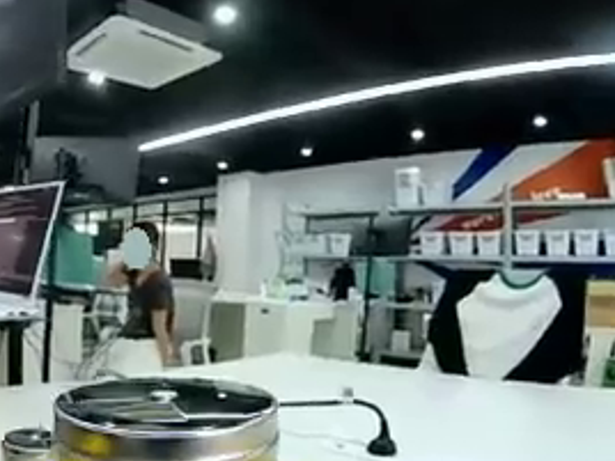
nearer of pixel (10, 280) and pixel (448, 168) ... pixel (10, 280)
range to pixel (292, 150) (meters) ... 6.1
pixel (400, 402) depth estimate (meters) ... 0.8
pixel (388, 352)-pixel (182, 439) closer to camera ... pixel (182, 439)
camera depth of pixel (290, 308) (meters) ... 3.6
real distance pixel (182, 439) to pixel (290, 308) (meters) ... 3.6
